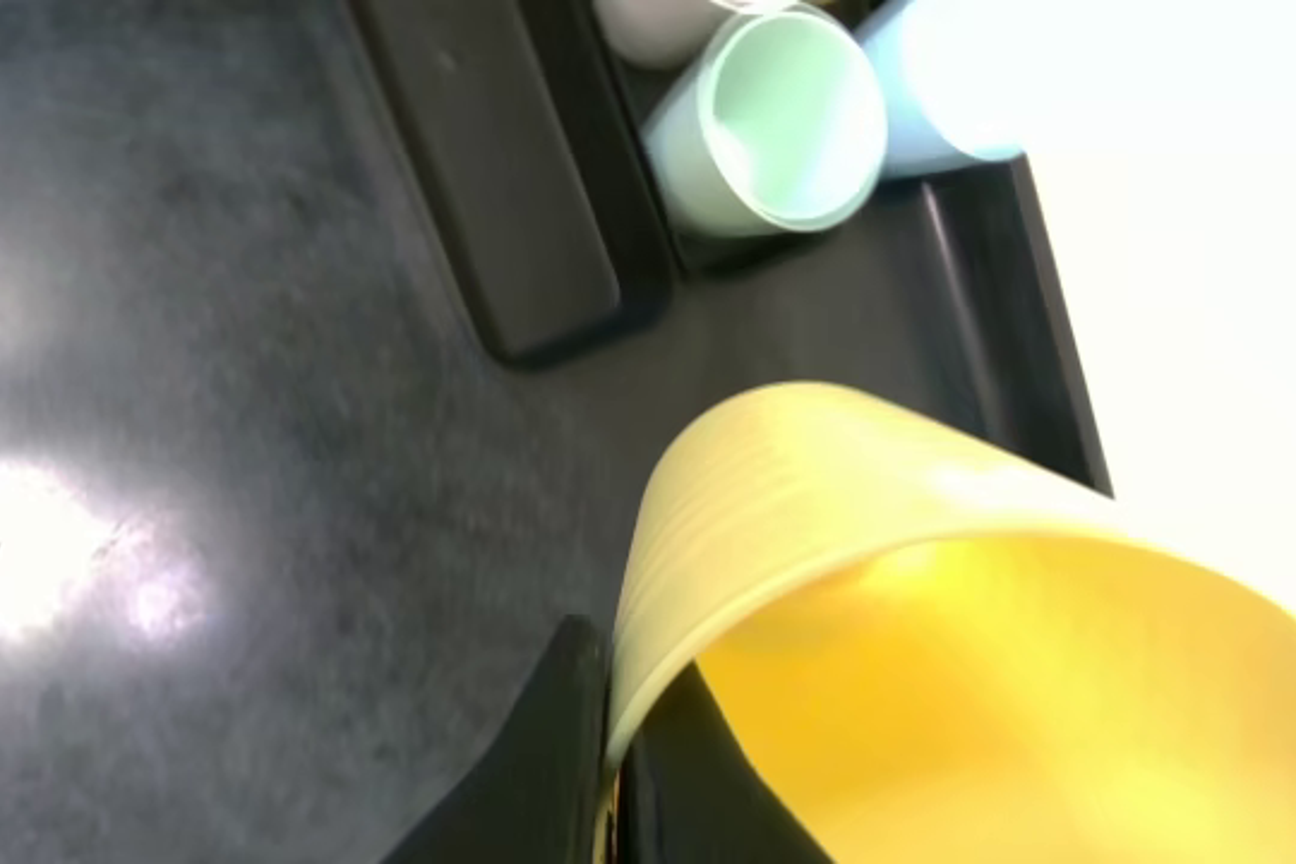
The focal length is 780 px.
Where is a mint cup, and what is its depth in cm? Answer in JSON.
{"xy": [771, 109], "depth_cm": 29.9}
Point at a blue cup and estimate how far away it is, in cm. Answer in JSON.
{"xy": [951, 85], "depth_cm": 31.7}
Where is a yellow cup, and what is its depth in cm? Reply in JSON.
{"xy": [951, 627], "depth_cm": 12.1}
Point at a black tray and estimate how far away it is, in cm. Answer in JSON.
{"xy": [507, 193], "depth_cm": 33.6}
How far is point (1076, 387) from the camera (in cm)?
38.4
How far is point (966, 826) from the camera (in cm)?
10.4
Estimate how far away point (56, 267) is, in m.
0.28
